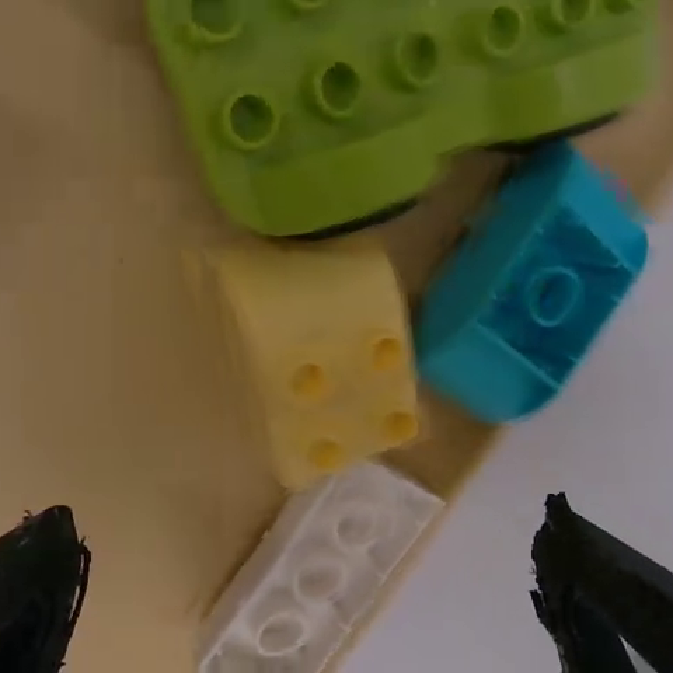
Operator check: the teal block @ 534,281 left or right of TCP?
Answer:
right
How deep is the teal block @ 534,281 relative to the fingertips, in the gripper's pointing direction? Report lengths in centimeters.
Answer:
3.9
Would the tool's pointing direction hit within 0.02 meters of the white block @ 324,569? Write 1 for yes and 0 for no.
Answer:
0
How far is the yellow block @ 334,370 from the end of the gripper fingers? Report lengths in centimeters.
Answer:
3.1
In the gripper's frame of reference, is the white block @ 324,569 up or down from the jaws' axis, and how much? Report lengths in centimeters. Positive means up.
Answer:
-3.4
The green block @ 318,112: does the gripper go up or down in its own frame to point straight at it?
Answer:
up
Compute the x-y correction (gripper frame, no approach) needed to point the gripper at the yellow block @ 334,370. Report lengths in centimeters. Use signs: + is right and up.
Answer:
[0.6, 2.1]
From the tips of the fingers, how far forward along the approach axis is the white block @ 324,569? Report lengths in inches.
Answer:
0.9
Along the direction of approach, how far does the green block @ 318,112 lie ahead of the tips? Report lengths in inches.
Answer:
1.1
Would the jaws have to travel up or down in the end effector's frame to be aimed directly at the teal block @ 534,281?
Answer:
up
